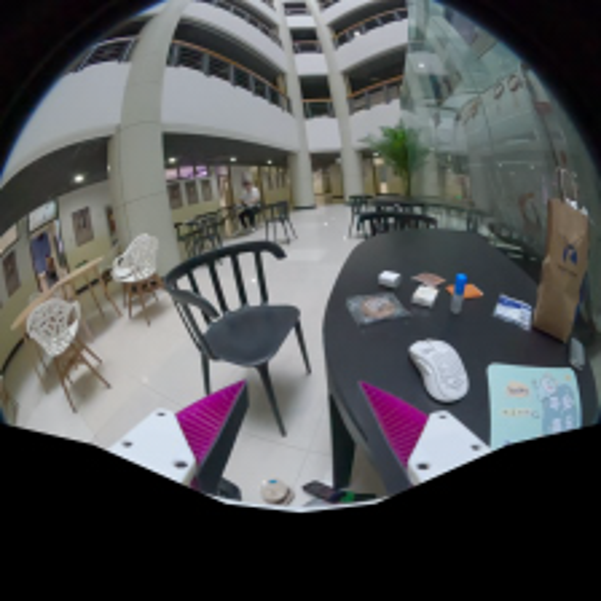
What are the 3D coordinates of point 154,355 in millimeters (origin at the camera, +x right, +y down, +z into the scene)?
(-1220, 464, 1636)

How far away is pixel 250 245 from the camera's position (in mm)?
1065

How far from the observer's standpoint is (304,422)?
3.374 ft

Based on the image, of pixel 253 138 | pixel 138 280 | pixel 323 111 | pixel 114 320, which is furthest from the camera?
pixel 323 111

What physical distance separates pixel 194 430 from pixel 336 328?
1.142ft

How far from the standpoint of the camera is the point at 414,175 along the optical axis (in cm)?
343.1

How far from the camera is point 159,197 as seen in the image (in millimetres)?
2774

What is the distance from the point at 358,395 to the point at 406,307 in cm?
25.3

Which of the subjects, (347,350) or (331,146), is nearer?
(347,350)

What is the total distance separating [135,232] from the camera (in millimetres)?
2542

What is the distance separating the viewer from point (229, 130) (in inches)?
155.16

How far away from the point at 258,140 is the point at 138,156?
3.59 metres

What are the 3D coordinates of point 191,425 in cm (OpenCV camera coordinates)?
(-5.1, 5.9, 8.9)

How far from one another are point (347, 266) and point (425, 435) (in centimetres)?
64.7

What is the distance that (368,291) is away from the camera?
0.53 metres

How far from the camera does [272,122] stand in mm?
5169

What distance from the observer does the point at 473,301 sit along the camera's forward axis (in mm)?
431

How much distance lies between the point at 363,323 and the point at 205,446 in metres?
0.38

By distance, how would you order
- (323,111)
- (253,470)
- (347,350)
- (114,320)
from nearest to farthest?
(347,350) < (253,470) < (114,320) < (323,111)

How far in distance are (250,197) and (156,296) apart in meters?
3.79

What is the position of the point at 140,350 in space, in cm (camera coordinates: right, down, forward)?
(-143.4, 45.2, 170.7)

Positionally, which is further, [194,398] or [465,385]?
[194,398]
